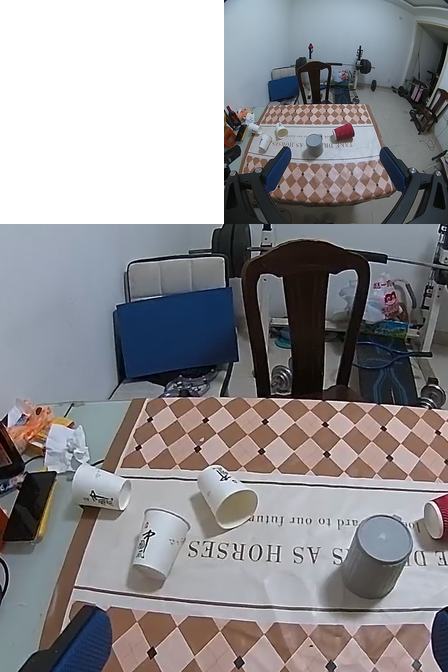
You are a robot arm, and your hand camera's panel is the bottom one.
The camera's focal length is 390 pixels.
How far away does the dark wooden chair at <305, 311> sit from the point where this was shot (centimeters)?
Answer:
~116.2 cm
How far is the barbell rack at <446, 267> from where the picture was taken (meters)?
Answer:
~1.726 m
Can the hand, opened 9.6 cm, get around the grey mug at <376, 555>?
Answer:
yes
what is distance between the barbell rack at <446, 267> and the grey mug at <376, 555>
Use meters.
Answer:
~2.009 m
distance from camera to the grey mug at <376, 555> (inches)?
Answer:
~18.5 in
